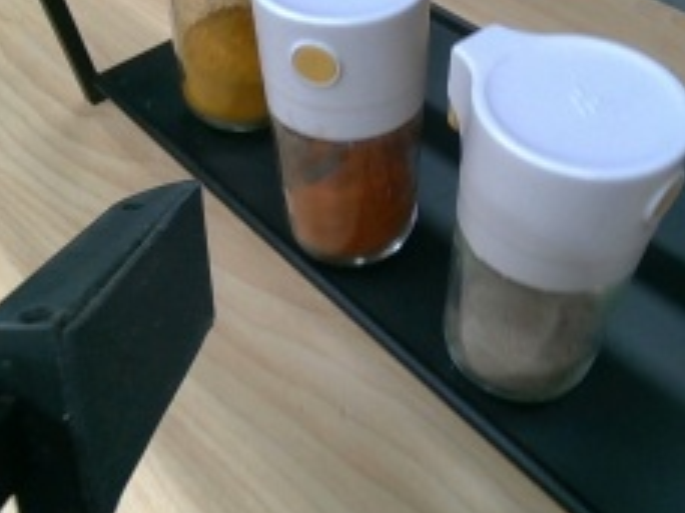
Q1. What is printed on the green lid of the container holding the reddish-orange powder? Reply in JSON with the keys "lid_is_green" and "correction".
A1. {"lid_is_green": false, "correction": "The lid of the container with the reddish-orange powder is white, not green."}

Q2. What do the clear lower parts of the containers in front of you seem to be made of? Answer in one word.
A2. Glass

Q3. 10 cm of clearance, enough for the pale spice jar at (554, 211)?
A3. yes

Q4. How far does the pale spice jar at (554, 211) lie from the point of view of this shot in centimetres?
A4. 16.4 cm

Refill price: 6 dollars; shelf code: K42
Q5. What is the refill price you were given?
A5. The refill price is 6 dollars.

Q6. Tell me how far into the scene the red-powder jar at (347, 88) sits, measured from the camera. Use centimetres.
A6. 21.1 cm

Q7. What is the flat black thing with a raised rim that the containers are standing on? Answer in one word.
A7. Tray

